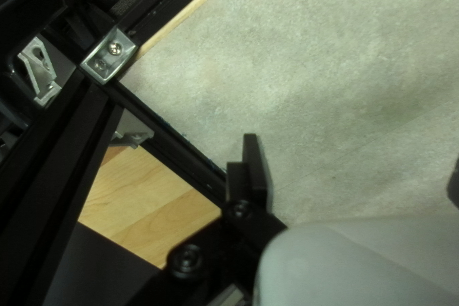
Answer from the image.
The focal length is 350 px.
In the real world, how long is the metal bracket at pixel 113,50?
0.034 m

